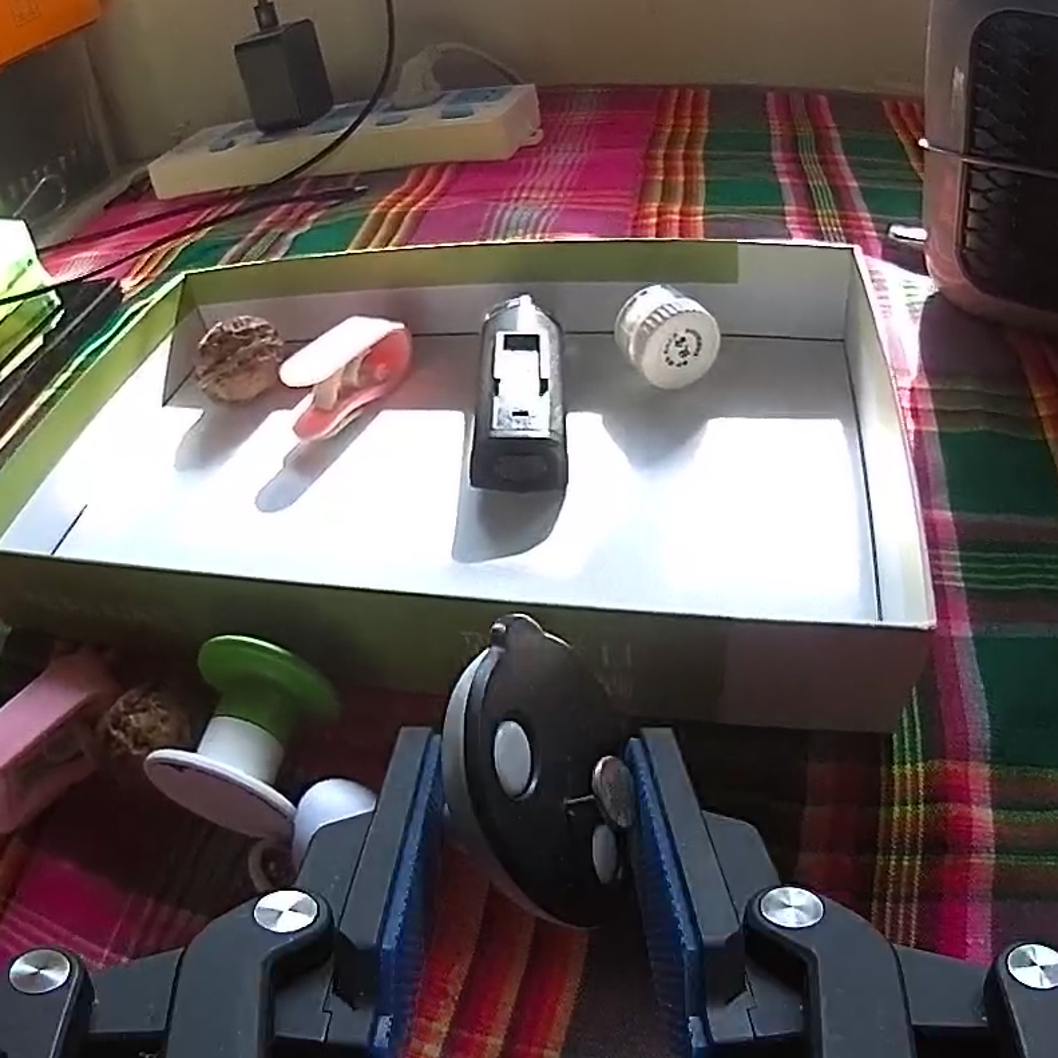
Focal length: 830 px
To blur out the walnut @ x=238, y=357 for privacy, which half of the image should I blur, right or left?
left
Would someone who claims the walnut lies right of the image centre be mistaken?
yes
